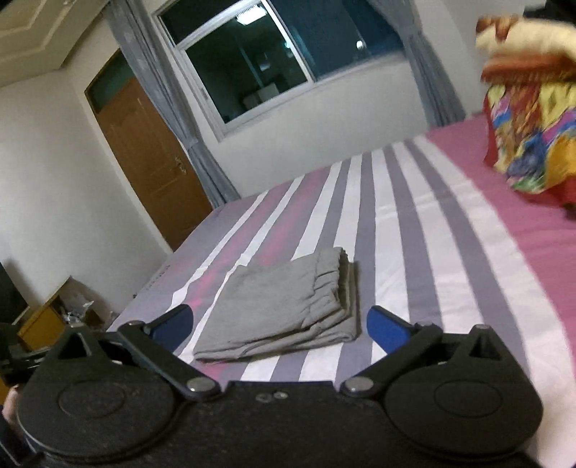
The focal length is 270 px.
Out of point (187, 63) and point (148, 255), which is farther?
point (148, 255)

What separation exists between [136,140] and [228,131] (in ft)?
3.25

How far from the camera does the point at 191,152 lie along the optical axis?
6.626ft

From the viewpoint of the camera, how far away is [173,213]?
2530 millimetres

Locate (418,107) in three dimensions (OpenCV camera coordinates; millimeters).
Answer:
(951, -992, 1572)

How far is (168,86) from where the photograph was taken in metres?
1.72

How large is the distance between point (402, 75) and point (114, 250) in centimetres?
292.6

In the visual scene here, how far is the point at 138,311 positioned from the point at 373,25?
2.22 metres

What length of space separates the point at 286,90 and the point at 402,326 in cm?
209.8

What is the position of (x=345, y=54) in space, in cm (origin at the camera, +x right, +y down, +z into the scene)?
(42.1, -138.7, 154.4)

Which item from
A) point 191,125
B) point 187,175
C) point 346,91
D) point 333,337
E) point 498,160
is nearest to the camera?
point 333,337

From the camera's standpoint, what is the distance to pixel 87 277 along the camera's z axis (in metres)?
1.87

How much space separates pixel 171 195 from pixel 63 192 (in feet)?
3.71

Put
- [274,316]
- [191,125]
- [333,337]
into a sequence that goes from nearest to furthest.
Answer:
[333,337], [274,316], [191,125]

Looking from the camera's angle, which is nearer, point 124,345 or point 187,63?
point 124,345

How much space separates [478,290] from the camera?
1.027 feet

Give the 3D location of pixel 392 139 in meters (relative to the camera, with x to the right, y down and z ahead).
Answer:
(0.782, -0.777, 1.760)

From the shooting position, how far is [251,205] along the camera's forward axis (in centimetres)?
123.0

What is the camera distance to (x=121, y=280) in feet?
7.28

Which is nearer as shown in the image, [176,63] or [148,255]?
[176,63]

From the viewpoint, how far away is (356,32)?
4.681 feet

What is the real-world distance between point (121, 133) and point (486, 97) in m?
2.87

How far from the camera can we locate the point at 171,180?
91.26 inches
